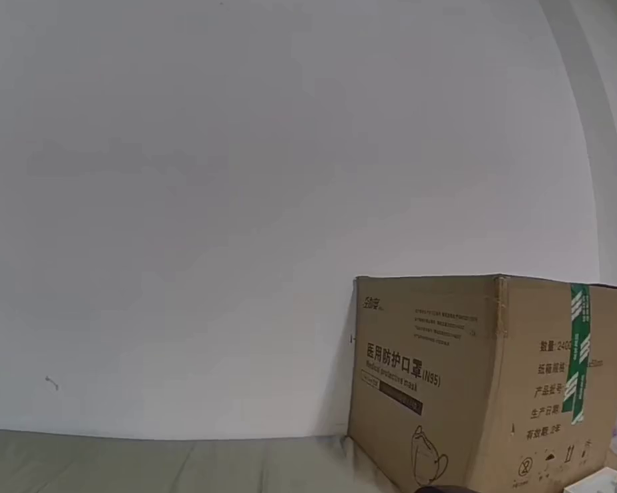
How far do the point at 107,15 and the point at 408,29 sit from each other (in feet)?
3.572

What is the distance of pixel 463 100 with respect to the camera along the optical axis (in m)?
1.383

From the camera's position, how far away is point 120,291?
965 mm

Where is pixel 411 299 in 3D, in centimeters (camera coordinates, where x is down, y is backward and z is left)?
(11.4, -88.4, -24.6)

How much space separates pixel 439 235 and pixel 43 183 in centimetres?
127.6

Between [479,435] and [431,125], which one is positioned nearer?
[479,435]

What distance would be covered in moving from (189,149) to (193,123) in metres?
0.089

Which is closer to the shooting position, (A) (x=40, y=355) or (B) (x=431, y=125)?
(A) (x=40, y=355)

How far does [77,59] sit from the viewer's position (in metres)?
0.992

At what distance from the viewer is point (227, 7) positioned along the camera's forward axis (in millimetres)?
1160

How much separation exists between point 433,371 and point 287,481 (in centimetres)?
41.4

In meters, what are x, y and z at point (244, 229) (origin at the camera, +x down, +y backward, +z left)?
(-0.051, -1.094, 0.182)

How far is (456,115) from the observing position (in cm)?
136.3

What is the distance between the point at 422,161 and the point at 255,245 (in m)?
0.655

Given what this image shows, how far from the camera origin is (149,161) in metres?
1.030

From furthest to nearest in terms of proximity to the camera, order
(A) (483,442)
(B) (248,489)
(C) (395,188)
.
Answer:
(C) (395,188), (B) (248,489), (A) (483,442)

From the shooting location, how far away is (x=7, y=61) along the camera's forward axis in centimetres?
91.7

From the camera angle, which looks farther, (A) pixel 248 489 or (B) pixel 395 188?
(B) pixel 395 188

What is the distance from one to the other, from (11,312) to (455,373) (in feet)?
3.816

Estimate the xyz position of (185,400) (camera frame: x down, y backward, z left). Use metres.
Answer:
(0.444, -0.985, 0.342)

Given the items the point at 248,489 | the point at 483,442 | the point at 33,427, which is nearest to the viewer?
the point at 483,442

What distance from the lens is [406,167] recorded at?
4.176 feet

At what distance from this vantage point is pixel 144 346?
3.175ft
